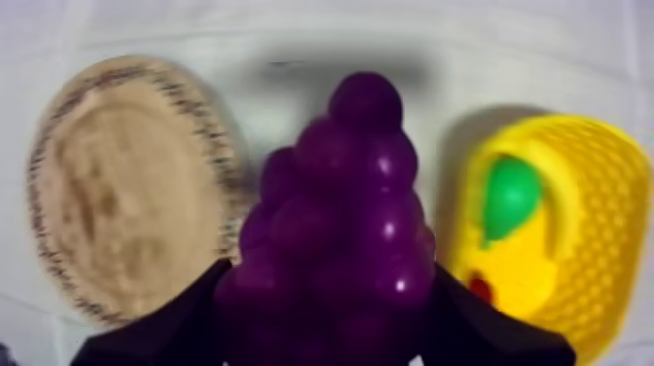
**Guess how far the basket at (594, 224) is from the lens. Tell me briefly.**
The basket at (594, 224) appears at a camera distance of 12.1 inches.

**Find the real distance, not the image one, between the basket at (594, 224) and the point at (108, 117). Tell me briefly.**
Measured point to point, the basket at (594, 224) and the point at (108, 117) are 20.1 inches apart.

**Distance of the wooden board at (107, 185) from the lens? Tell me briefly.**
From the viewpoint of this photo, the wooden board at (107, 185) is 14.1 inches away.

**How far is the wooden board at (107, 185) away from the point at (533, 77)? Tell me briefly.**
Between the wooden board at (107, 185) and the point at (533, 77), the distance is 18.1 inches.

